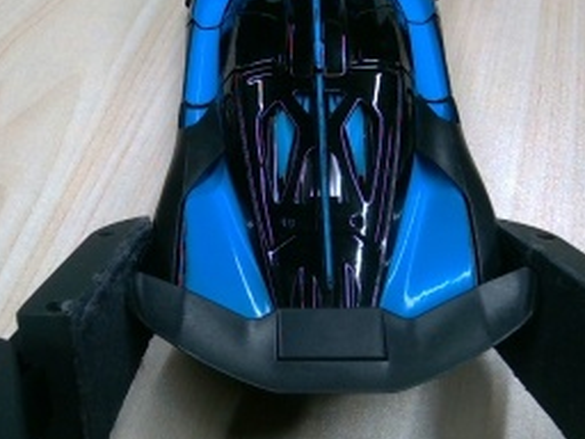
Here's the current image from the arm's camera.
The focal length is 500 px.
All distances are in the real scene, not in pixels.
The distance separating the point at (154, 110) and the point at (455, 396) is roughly 0.108 m.
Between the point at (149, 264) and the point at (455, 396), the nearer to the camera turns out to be the point at (149, 264).
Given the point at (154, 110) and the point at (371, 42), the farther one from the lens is the point at (154, 110).
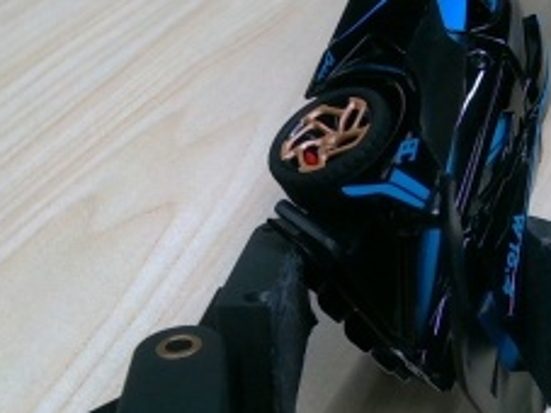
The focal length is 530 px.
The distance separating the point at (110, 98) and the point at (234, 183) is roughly 0.058 m.
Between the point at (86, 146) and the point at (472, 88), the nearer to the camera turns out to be the point at (472, 88).
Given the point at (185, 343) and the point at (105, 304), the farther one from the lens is the point at (105, 304).
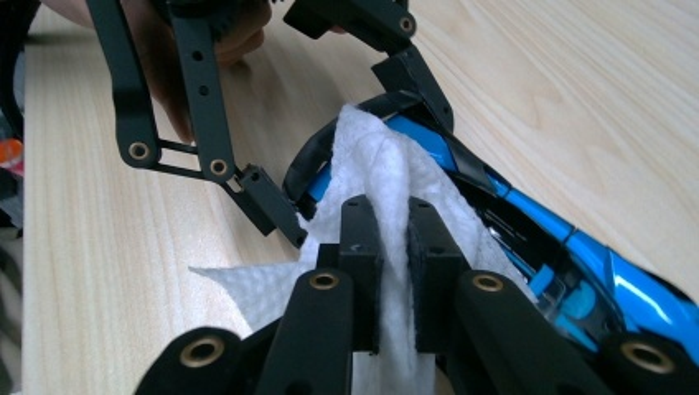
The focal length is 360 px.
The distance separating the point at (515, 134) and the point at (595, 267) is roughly 0.080 m.
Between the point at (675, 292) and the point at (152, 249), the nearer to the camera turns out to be the point at (675, 292).
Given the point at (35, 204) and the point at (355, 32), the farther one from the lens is the point at (35, 204).
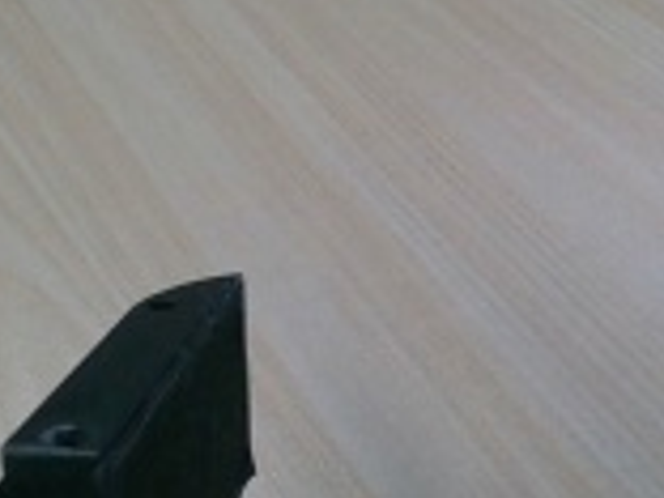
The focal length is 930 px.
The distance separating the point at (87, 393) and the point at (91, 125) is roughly 0.158 m.
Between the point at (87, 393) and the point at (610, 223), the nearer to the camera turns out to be the point at (87, 393).
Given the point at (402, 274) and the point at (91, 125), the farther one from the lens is the point at (91, 125).
